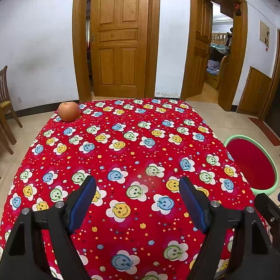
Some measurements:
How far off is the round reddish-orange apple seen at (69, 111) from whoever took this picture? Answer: The round reddish-orange apple seen at (69, 111) sits about 364 mm away.
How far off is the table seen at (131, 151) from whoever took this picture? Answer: The table seen at (131, 151) sits about 293 mm away.
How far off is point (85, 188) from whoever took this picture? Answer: Point (85, 188) sits about 91 mm away.
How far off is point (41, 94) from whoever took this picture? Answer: Point (41, 94) sits about 1395 mm away.
